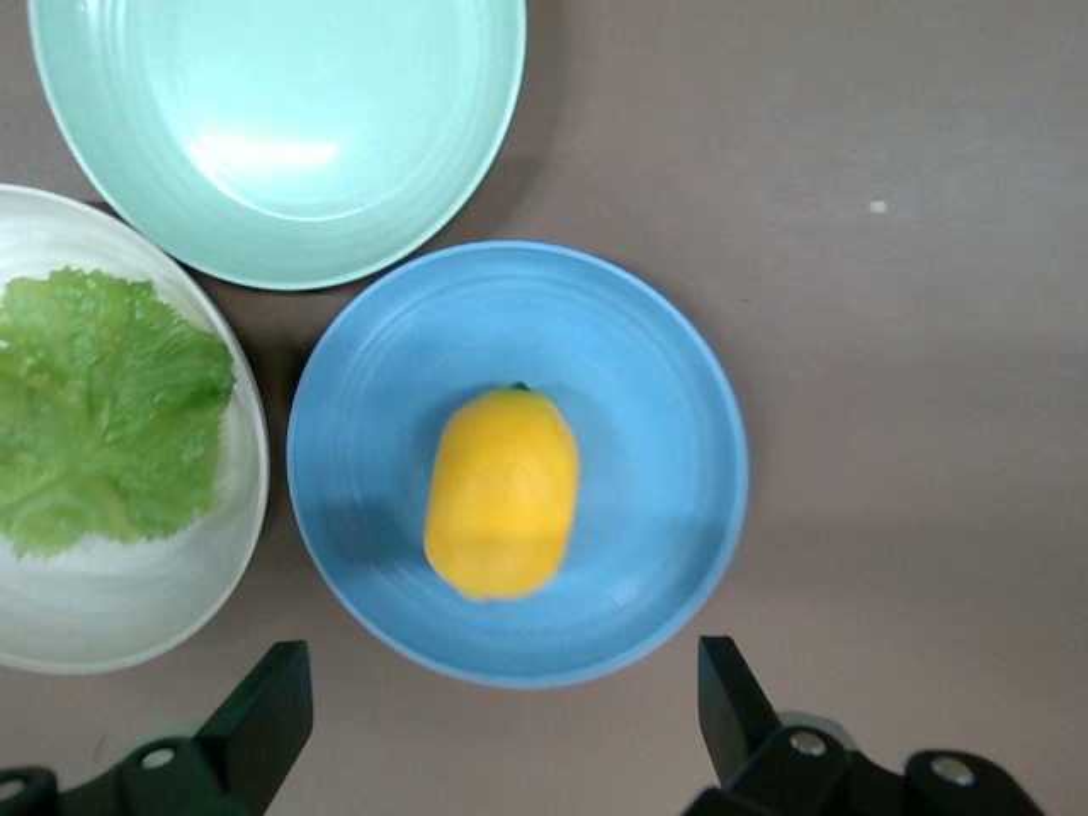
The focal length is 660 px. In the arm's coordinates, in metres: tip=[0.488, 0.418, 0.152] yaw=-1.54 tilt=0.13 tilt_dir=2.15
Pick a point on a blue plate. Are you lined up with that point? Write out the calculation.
Blue plate: at (470, 318)
Where the gripper would land: (543, 524)
Offset right in the picture ≈ -0.036 m
Offset up in the picture ≈ 0.076 m
Picture right, in the arm's axes = (cos(yaw), sin(yaw)) = (cos(-1.54), sin(-1.54)) = (0.031, -1.000)
Picture up, in the arm's axes = (-sin(yaw), cos(yaw)) = (1.000, 0.031)
Move = offset right × picture right + offset up × picture up = -0.036 × (0.031, -1.000) + 0.076 × (1.000, 0.031) = (0.075, 0.038) m
Goal = tip + move = (0.488, 0.418) + (0.075, 0.038) = (0.563, 0.456) m
Distance to move = √(0.075² + 0.038²) = 0.084 m
Lined up (within 0.02 m)? 0.084 ≥ 0.02, so no
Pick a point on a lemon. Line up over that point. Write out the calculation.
Lemon: at (504, 483)
Where the gripper would land: (543, 524)
Offset right in the picture ≈ -0.014 m
Offset up in the picture ≈ 0.017 m
Picture right, in the arm's axes = (cos(yaw), sin(yaw)) = (cos(-1.54), sin(-1.54)) = (0.031, -1.000)
Picture up, in the arm's axes = (-sin(yaw), cos(yaw)) = (1.000, 0.031)
Move = offset right × picture right + offset up × picture up = -0.014 × (0.031, -1.000) + 0.017 × (1.000, 0.031) = (0.017, 0.015) m
Goal = tip + move = (0.488, 0.418) + (0.017, 0.015) = (0.505, 0.433) m
Distance to move = √(0.017² + 0.015²) = 0.023 m
Lined up already (within 0.02 m)? 0.023 ≥ 0.02, so no
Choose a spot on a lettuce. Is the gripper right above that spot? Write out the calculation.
Lettuce: at (114, 386)
Where the gripper would land: (543, 524)
Offset right in the picture ≈ -0.196 m
Offset up in the picture ≈ 0.047 m
Picture right, in the arm's axes = (cos(yaw), sin(yaw)) = (cos(-1.54), sin(-1.54)) = (0.031, -1.000)
Picture up, in the arm's axes = (-sin(yaw), cos(yaw)) = (1.000, 0.031)
Move = offset right × picture right + offset up × picture up = -0.196 × (0.031, -1.000) + 0.047 × (1.000, 0.031) = (0.041, 0.197) m
Goal = tip + move = (0.488, 0.418) + (0.041, 0.197) = (0.529, 0.615) m
Distance to move = √(0.041² + 0.197²) = 0.201 m
Lined up (within 0.02 m)? 0.201 ≥ 0.02, so no
